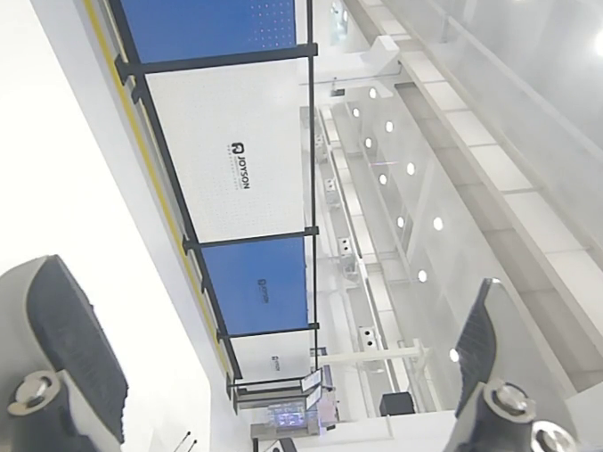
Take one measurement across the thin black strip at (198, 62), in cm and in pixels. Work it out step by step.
Actual span ≈ 101.8 cm
Edges: (126, 71), (317, 49)
Span in the image = sqrt((317 - 126)^2 + (71 - 49)^2) = 192 px
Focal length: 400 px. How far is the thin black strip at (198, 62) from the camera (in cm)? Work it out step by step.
Distance from the camera = focal length * actual span / span in the image = 400 * 101.8 / 192 = 212.1 cm
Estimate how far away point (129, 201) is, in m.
2.05
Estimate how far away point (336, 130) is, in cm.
732.0
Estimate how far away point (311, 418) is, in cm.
383.0
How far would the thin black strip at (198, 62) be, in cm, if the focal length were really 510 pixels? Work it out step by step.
Distance from the camera = focal length * actual span / span in the image = 510 * 101.8 / 192 = 270.4 cm
